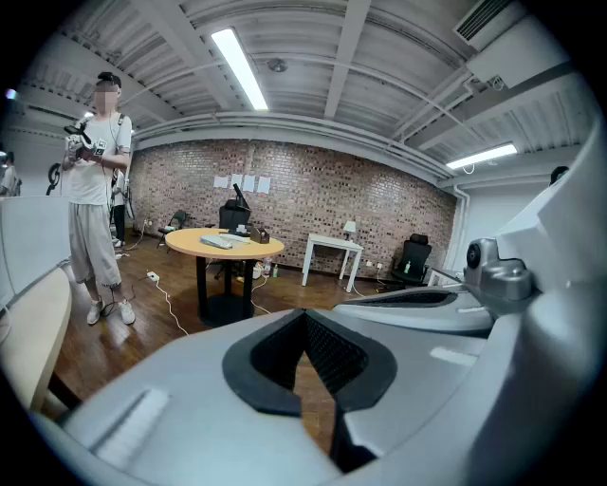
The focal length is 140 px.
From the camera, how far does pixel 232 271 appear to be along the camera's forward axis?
2.076 meters

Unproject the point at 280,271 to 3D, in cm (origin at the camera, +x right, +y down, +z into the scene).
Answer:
(-40.1, 56.9, 259.4)

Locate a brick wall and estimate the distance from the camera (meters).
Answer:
(313,196), 2.529 meters

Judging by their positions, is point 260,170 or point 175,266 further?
point 260,170

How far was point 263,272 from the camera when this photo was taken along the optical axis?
228.5cm

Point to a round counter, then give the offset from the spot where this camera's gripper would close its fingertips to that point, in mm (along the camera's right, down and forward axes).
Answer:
[187, 241], offset (-791, -45, 715)

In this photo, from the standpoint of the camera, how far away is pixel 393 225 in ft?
8.529

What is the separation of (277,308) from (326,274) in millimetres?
1425

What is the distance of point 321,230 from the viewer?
2.619 m

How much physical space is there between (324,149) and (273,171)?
1046 mm

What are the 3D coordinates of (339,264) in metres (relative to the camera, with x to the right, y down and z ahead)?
(0.720, 0.466, 2.694)

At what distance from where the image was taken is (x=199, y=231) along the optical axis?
1221 millimetres

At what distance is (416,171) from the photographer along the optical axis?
2.403 m

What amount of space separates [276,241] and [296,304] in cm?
86.2

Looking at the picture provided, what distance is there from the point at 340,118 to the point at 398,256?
2984 millimetres

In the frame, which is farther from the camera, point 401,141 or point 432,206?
point 432,206

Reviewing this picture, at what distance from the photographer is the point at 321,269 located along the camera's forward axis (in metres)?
2.705

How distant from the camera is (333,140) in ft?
7.740

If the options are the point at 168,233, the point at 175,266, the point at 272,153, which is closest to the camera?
the point at 168,233

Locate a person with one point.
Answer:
[93,198]

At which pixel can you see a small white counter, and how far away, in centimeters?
[332, 242], 209.7 centimeters
